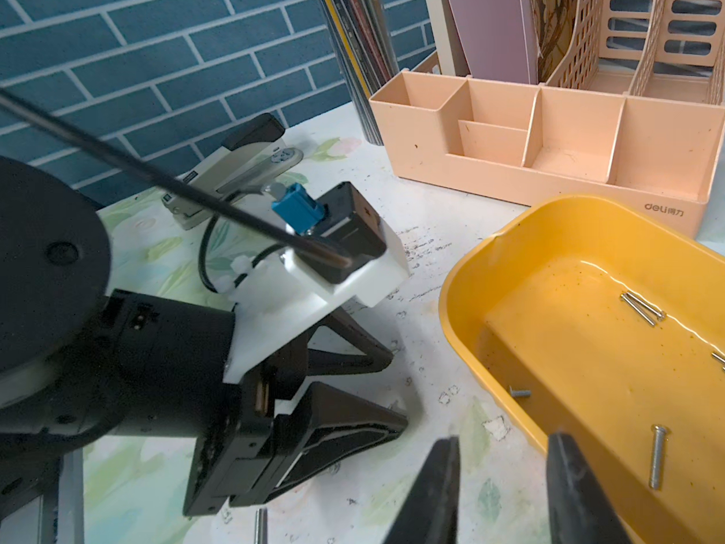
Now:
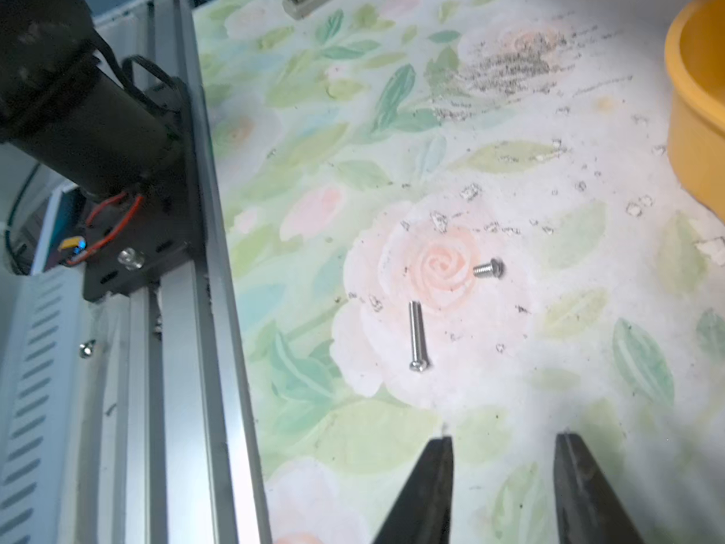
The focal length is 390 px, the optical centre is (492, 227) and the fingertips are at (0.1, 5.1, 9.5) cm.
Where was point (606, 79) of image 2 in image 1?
[435, 285]
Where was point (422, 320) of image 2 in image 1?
[266, 527]
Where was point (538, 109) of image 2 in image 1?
[382, 313]
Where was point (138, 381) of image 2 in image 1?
out of view
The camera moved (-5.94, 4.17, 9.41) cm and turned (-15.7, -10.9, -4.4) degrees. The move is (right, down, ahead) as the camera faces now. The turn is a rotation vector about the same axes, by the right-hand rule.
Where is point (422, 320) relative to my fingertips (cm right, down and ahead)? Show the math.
In image 1: (266, 527)
Lens distortion: small
With the camera's turn undone = (266, 527) rotated by (15.7, 10.9, 4.4) degrees = (365, 357)
Disparity in x = 365 - 422 = -57 px
Pixels from centre = 365 - 492 = -127 px
Depth = (focal length * move right - pixels from centre * move ahead) / disparity = (390 * (-5.94) - (-127) * 9.41) / (-57) = (-2316.6 - (-1195.07)) / (-57) = -1121.53 / (-57) = 19.7 cm
Right of the camera ~ -3.5 cm
Down from the camera ~ 4.4 cm
From the fingertips = (right, down, depth) - fingertips = (-3.5, 4.4, 19.7) - (0.1, 5.1, 9.5) = (-3.6, -0.7, 10.2) cm
If I closed now, would that point be between the fingertips? no
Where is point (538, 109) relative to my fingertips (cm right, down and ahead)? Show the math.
In image 1: (382, 313)
Lens distortion: small, but non-square pixels can throw off triangulation
Depth by eye ~ 25.6 cm
Right of the camera ~ 3.0 cm
Down from the camera ~ -7.2 cm
From the fingertips = (right, down, depth) - fingertips = (3.0, -7.2, 25.6) - (0.1, 5.1, 9.5) = (2.9, -12.3, 16.1) cm
If I closed now, would that point be between the fingertips? no
